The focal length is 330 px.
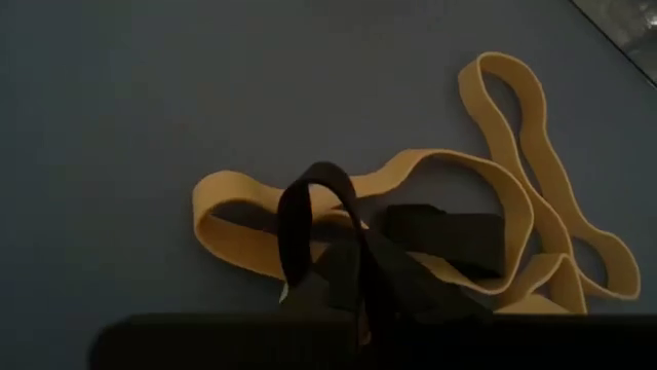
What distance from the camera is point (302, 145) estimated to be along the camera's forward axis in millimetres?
141

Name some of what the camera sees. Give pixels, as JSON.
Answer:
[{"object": "black band", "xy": [309, 220]}]

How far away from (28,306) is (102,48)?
0.089 meters

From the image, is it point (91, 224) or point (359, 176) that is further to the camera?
point (359, 176)

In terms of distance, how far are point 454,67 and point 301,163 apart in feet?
0.375

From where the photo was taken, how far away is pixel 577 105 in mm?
228

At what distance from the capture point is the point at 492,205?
17.3cm

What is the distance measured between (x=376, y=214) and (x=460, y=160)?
2.20 inches

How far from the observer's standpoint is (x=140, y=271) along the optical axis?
0.107 m

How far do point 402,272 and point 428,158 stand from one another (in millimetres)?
101

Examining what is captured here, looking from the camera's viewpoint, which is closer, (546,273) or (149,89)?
(149,89)

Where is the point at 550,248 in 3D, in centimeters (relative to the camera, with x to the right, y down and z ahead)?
(11.6, 3.2, 17.4)

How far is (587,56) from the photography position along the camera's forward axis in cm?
25.0

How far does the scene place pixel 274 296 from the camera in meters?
0.122

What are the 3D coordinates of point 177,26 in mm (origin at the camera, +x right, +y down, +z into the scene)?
(-62, -65, 133)

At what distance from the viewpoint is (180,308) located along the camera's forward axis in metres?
0.109

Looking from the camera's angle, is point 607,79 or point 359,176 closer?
point 359,176

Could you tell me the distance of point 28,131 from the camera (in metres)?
0.105
